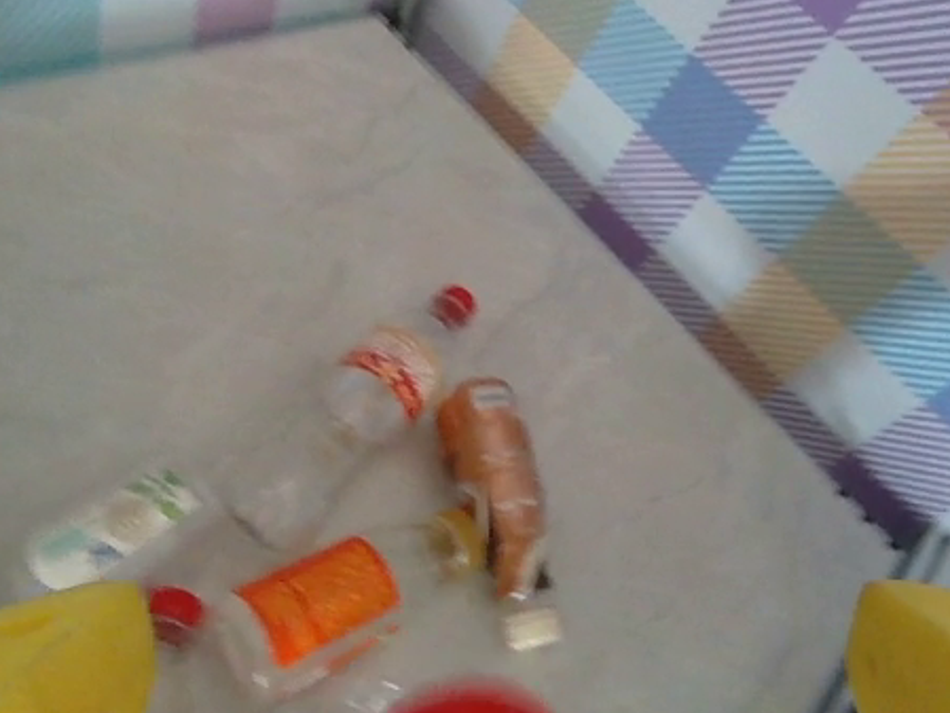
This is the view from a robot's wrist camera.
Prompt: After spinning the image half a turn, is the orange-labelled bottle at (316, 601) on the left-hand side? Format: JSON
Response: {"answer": "no"}

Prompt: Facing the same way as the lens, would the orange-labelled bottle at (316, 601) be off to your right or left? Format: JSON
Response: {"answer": "left"}

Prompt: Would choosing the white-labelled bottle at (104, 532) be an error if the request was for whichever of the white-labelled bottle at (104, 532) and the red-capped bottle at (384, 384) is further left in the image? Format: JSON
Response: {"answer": "no"}

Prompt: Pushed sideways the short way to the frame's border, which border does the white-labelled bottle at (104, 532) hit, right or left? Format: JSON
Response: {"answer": "left"}

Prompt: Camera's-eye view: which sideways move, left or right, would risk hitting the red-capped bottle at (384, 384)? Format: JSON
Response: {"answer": "left"}

